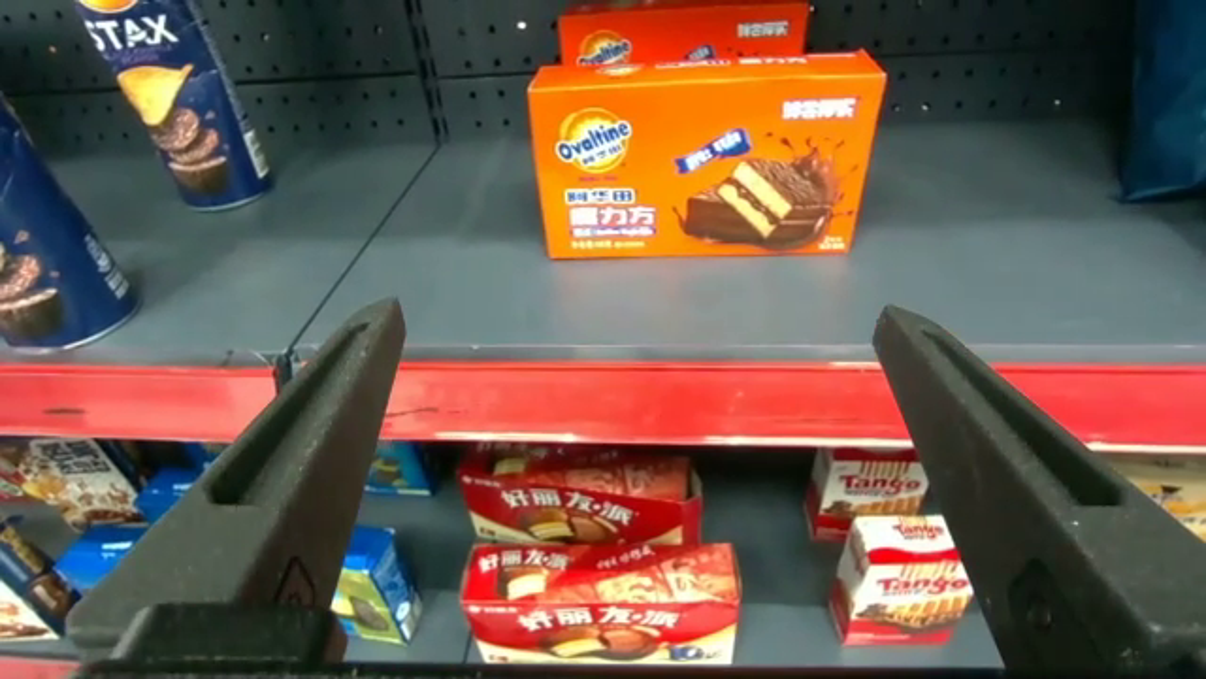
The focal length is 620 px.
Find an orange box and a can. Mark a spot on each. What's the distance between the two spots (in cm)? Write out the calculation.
Orange box: at (701, 153), depth ~ 32.8 cm
Can: at (147, 34), depth ~ 39.9 cm
Offset across the image ~ 36.3 cm
Depth offset = 39.9 - 32.8 = 7.1 cm
Total distance = sqrt(offset across the image**2 + depth offset**2) = sqrt(36.3**2 + 7.1**2) = 37.0 cm
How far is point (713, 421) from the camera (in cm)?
29.8
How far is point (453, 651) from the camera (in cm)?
59.7
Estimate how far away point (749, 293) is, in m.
0.332
